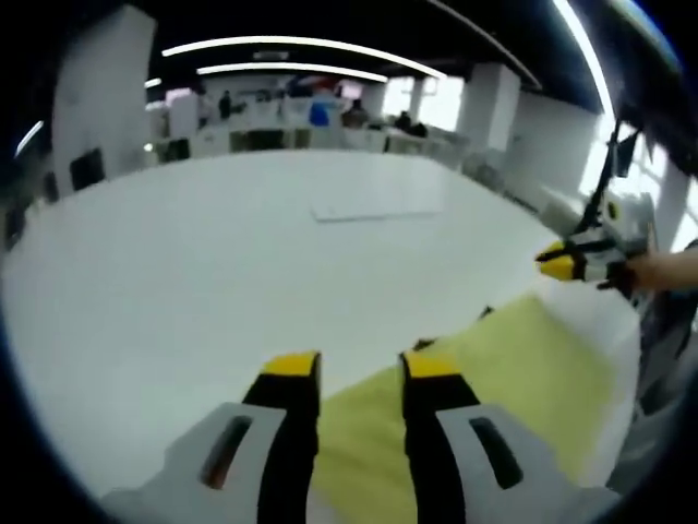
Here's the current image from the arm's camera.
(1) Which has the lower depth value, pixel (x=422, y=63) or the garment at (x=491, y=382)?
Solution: The garment at (x=491, y=382).
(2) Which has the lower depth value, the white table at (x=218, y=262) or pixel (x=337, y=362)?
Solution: Pixel (x=337, y=362).
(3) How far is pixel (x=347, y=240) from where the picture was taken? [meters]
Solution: About 0.335 meters.
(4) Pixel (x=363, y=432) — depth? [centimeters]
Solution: About 12.4 centimeters.
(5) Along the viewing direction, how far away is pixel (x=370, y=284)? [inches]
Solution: About 10.4 inches.
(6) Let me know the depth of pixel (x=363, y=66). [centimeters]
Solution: About 477.8 centimeters.
